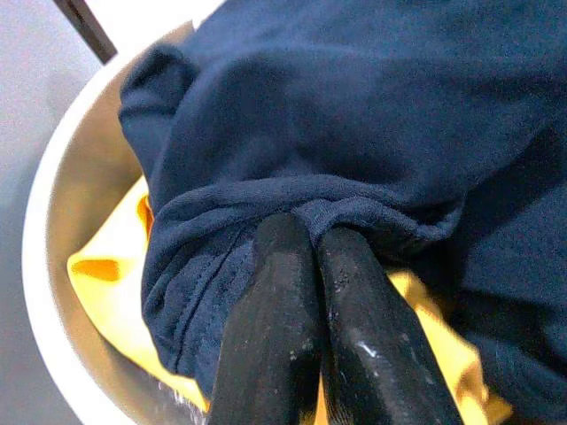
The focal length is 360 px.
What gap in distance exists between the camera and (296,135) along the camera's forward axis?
101 millimetres

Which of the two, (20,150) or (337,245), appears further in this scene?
(20,150)

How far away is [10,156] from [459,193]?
259 mm

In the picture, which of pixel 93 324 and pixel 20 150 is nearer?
pixel 93 324

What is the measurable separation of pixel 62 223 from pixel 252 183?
143 millimetres

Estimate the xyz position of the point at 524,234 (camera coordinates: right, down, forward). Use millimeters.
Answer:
(64, 6, 92)

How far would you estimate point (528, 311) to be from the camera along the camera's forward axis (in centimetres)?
9.4

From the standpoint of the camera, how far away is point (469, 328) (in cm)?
10.8

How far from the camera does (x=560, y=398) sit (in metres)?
0.09

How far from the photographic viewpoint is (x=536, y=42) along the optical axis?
0.07 m

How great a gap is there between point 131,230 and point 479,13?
165 mm

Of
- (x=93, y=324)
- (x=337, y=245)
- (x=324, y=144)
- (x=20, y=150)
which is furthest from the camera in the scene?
(x=20, y=150)

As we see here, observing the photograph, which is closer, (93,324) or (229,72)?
(229,72)

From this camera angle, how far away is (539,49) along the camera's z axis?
0.236 feet

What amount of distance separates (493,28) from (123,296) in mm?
170

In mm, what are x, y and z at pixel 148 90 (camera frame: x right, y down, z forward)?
(-51, -45, 130)

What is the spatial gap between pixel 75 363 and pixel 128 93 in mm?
113

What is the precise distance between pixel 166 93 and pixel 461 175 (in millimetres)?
103

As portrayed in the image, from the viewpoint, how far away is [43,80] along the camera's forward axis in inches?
10.49

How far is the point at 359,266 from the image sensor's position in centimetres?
6.6

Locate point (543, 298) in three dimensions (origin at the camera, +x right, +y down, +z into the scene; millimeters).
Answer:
(66, 22, 89)

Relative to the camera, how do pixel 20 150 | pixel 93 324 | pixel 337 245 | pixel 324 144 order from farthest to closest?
pixel 20 150, pixel 93 324, pixel 324 144, pixel 337 245

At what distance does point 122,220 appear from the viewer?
18.3 cm
